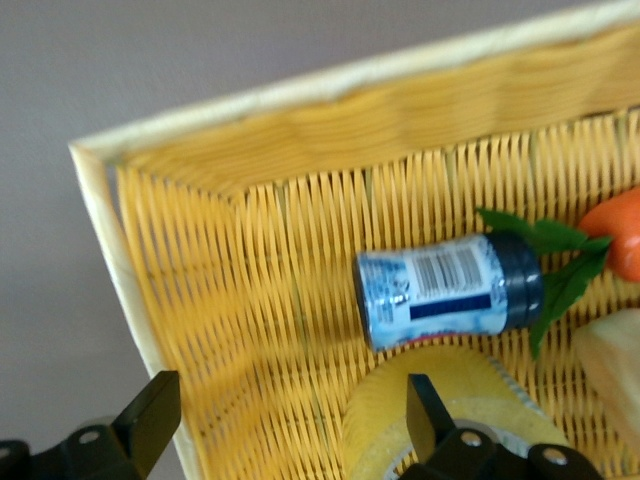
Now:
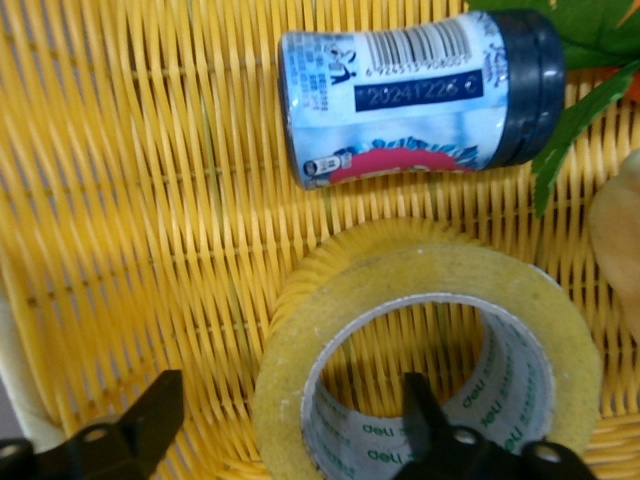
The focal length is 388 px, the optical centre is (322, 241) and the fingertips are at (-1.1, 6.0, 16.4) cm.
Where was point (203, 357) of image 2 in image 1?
[292, 442]
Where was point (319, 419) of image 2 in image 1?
out of view
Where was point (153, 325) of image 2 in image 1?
[259, 425]
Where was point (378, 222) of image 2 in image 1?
[419, 349]
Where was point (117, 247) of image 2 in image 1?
[238, 378]
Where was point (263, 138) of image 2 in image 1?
[335, 296]
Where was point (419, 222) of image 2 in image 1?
[448, 346]
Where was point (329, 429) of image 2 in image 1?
out of view
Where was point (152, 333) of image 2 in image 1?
[259, 430]
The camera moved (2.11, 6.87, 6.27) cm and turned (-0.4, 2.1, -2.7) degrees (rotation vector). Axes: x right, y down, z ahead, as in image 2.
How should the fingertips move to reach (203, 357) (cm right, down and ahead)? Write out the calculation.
In image 1: (292, 442)
Lens distortion: small
With the camera's turn undone = (292, 442) rotated by (0.4, -2.1, 2.7) degrees = (268, 437)
Shift in y = 437 - 357 = 80 px
Pixels from centre = 437 - 241 = 196 px
Depth = (focal length * move down - pixels from centre * move ahead) / shift = (388 * 6.87 - 196 * 6.27) / 80 = (2665.56 - 1228.92) / 80 = 1436.64 / 80 = 18.0 cm
Right of the camera = (x - centre x) * depth / focal length = (203 - 322) * 18.0 / 388 = -5.5 cm
Down from the camera = (y - centre y) * depth / focal length = (357 - 241) * 18.0 / 388 = 5.4 cm
Offset = (right, down, depth) - fingertips = (-5.5, 5.4, 18.0) - (-1.1, 6.0, 16.4) = (-4.4, -0.6, 1.6) cm
Between the fingers? no
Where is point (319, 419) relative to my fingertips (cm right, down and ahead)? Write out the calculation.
In image 1: out of view, so can't triangulate
Depth ≈ 14.7 cm
Right of the camera = (x - centre x) * depth / focal length = (319 - 322) * 14.7 / 388 = -0.1 cm
Down from the camera = (y - centre y) * depth / focal length = (419 - 241) * 14.7 / 388 = 6.7 cm
Offset = (right, down, depth) - fingertips = (-0.1, 6.7, 14.7) - (-1.1, 6.0, 16.4) = (1.0, 0.7, -1.7) cm
Between the fingers? yes
